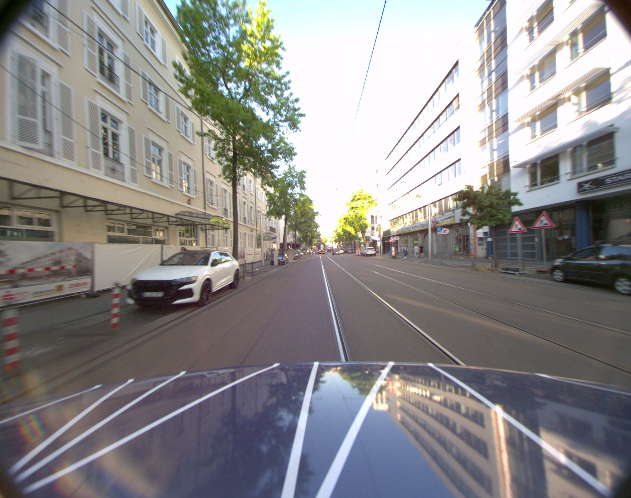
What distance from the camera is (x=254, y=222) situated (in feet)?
103

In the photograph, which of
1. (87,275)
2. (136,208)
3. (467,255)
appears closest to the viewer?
(87,275)

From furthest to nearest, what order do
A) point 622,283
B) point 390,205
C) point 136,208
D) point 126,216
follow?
1. point 390,205
2. point 136,208
3. point 126,216
4. point 622,283

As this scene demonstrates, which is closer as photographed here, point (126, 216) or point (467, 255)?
point (126, 216)

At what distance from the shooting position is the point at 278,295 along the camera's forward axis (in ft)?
27.2

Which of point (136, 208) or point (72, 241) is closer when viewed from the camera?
point (72, 241)

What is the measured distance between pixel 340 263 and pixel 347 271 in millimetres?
7832

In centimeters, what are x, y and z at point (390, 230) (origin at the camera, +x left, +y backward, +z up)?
(-1406, -4236, 393)

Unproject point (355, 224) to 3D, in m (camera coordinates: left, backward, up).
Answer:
(-8.60, -49.12, 5.99)

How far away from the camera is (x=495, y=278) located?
11.0 meters

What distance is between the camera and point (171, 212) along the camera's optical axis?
45.2 ft

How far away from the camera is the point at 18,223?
22.7ft

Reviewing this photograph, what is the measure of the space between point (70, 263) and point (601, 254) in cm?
1720

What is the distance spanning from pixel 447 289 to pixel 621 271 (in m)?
4.40

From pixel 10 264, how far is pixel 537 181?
2597cm

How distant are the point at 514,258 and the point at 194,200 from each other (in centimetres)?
2517

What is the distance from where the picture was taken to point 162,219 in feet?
42.3

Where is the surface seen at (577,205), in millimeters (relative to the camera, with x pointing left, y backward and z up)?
(-14621, -12422, 2561)

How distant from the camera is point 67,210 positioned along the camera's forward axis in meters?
7.79

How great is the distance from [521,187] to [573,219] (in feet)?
11.0

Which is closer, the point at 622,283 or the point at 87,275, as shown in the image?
the point at 622,283

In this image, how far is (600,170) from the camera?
482 inches

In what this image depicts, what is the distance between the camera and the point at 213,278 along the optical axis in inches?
292
